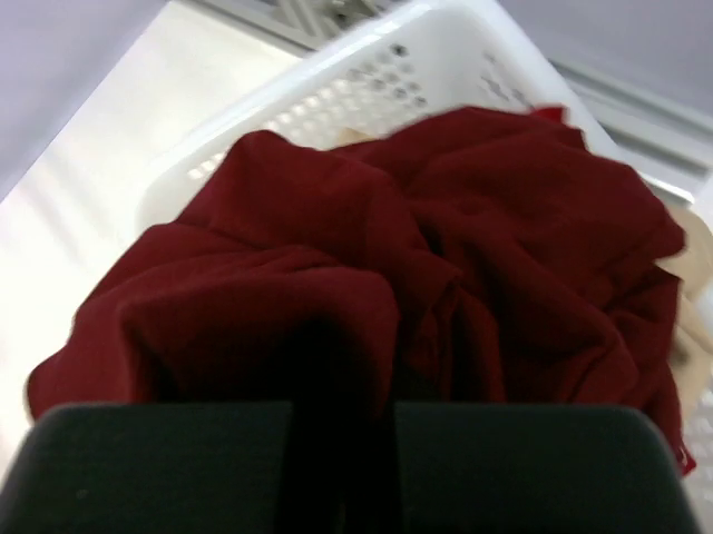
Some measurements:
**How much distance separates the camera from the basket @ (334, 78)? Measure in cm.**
approx. 27.7 centimetres

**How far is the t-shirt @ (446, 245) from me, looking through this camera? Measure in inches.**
approx. 5.2 inches

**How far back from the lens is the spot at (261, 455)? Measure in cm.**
approx. 3.2 centimetres

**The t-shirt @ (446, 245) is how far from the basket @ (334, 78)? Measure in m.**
approx. 0.190 metres

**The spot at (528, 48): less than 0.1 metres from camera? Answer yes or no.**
no

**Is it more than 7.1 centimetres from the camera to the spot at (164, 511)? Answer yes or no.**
no

